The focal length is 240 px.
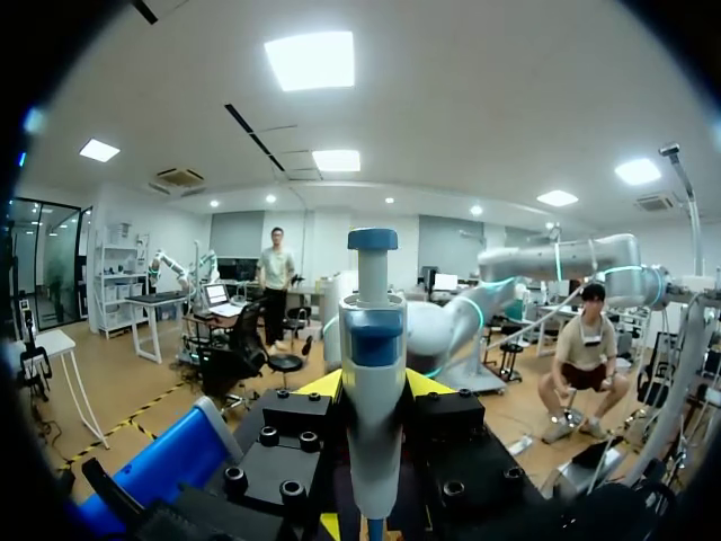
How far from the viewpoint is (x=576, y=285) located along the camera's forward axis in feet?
14.880

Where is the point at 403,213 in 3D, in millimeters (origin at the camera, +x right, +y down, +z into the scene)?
(747, -1587, 5388)

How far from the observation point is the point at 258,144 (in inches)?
89.67

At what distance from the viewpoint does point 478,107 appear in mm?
1531

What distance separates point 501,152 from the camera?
2.238 m

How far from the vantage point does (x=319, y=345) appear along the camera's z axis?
3461mm

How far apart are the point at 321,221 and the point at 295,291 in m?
1.908

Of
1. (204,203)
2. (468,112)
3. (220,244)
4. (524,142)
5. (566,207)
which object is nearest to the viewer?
(468,112)

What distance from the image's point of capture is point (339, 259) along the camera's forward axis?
205.75 inches

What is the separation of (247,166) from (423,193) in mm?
2906

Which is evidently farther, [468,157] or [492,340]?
[492,340]

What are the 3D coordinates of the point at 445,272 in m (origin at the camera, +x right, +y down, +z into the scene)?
(1.767, -0.228, 5.548)

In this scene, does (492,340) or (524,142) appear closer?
(524,142)

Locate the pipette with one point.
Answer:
[373, 362]

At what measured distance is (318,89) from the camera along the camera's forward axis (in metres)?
1.448

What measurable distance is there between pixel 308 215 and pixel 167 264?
149.18 inches

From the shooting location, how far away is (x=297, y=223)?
17.347 feet

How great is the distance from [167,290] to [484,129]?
6026 mm
